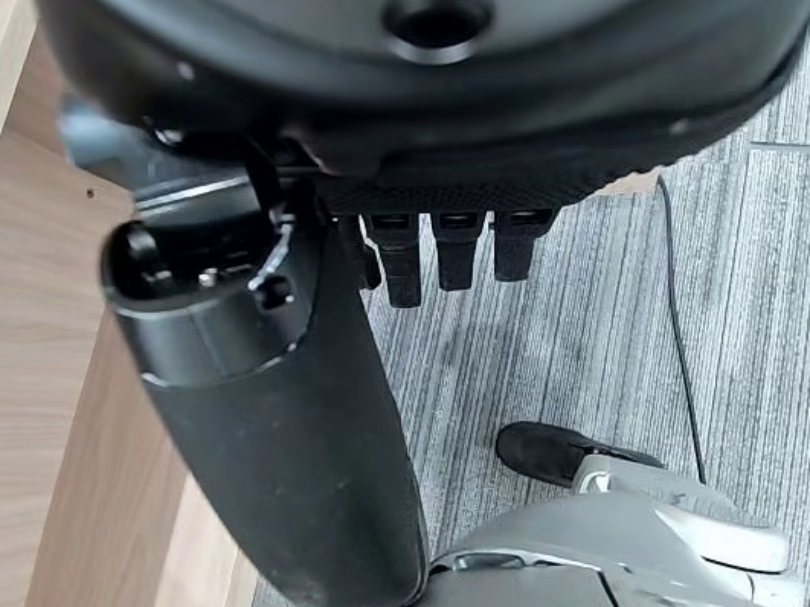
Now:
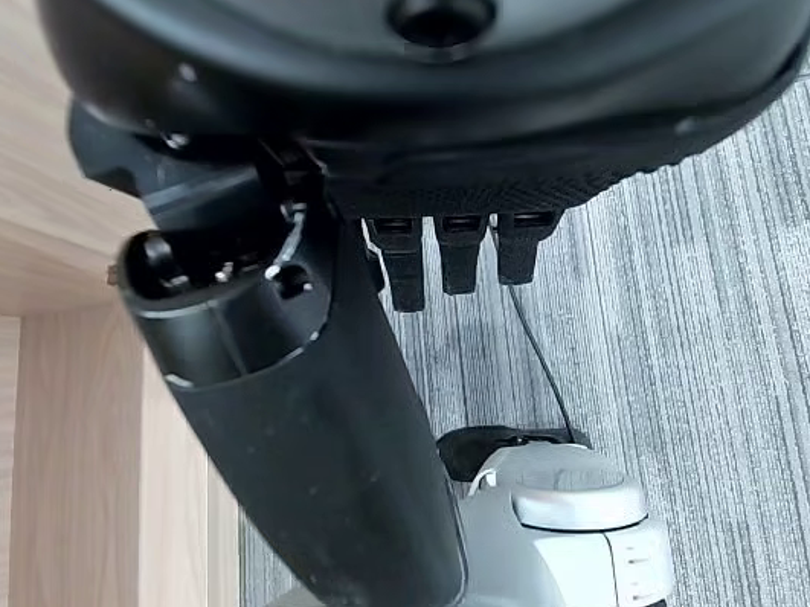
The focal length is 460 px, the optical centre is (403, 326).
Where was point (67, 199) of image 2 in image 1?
hidden
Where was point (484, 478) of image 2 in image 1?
[593, 479]
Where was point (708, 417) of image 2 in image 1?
[806, 487]
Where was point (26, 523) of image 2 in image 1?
[98, 387]
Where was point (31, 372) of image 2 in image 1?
hidden
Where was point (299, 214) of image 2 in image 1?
on the gripper
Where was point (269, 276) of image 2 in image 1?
moved
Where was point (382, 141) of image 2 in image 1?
on the gripper
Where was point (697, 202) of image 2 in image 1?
out of view
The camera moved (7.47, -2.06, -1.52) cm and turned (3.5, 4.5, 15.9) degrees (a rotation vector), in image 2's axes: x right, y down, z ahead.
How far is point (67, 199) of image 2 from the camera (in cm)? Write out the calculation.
Match in image 1: hidden, so can't triangulate
Estimated depth ≈ 35.1 cm
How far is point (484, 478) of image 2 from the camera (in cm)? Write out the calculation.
Match in image 1: (593, 479)
Lens distortion: small
With the camera's turn undone = (593, 479) rotated by (-3.5, -4.5, -15.9) degrees = (593, 452)
Parallax in x = 593 - 484 = 109 px
Pixels from centre = 593 - 403 = 190 px
Depth = (focal length * move right - pixels from centre * move ahead) / parallax = (460 * 7.47 - 190 * (-1.52)) / 109 = (3436.2 - (-288.8)) / 109 = 3725 / 109 = 34.2 cm
